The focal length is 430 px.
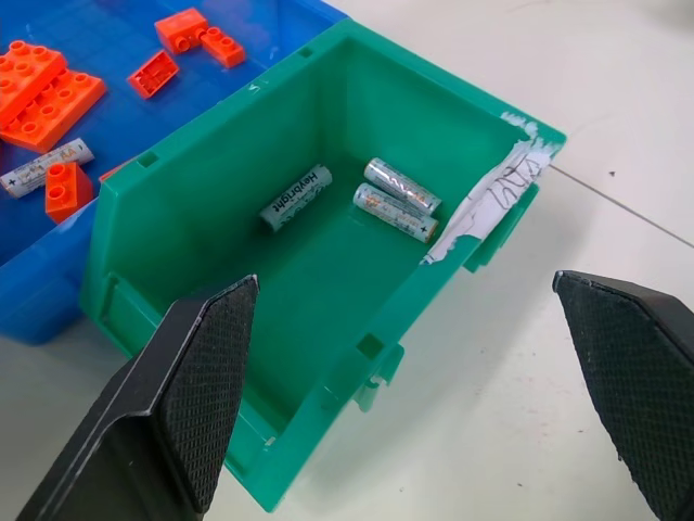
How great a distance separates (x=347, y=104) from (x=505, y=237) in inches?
4.62

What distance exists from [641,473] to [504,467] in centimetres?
13.3

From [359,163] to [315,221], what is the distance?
0.167 feet

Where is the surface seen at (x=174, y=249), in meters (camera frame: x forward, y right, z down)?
(0.199, -0.078, -0.005)

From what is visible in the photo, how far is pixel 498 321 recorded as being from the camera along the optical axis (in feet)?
0.717

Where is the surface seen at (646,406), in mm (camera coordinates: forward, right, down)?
(71, 51, 25)

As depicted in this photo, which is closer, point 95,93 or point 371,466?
point 371,466

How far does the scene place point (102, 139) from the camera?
26.6cm

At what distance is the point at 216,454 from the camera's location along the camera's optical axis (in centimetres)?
7.1

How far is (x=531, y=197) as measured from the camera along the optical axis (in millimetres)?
195

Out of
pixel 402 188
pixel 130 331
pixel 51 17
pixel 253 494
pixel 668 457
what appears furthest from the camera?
pixel 51 17

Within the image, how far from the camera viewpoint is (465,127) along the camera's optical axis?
0.210 meters

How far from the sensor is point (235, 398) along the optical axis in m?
0.082

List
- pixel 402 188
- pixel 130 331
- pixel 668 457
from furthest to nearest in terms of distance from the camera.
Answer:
pixel 402 188 → pixel 130 331 → pixel 668 457

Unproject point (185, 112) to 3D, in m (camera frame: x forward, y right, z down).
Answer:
(0.276, -0.101, -0.096)

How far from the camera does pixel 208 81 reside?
0.947 feet

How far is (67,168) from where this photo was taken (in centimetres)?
23.6

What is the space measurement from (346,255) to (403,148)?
0.069 meters

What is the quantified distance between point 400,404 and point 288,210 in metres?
0.122

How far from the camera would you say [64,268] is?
17.1cm

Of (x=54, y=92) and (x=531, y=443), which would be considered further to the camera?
(x=54, y=92)

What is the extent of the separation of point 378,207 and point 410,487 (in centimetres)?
14.6

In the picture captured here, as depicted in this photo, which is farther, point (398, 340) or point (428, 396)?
point (428, 396)
